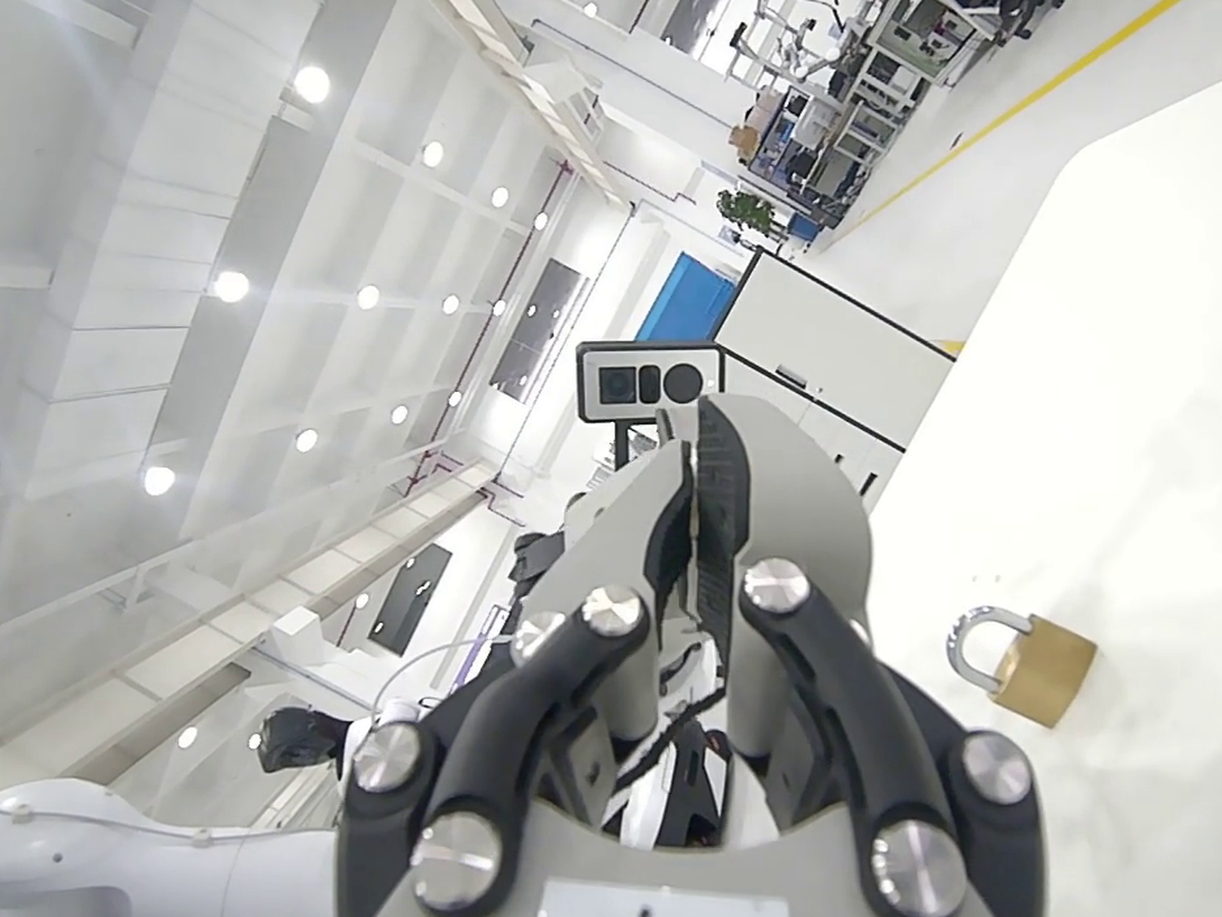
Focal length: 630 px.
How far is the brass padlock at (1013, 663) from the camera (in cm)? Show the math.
True size ~ 4.4 cm
Opposite edges: (994, 704), (1036, 616)
Size in pixels = sqrt((1036 - 994)**2 + (704 - 616)**2) = 98 px
Depth = focal length * true size / size in pixels = 630 * 4.4 / 98 = 28.3 cm
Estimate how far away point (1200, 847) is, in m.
0.187
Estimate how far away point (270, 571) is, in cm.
503.3
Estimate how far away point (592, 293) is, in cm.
642.5
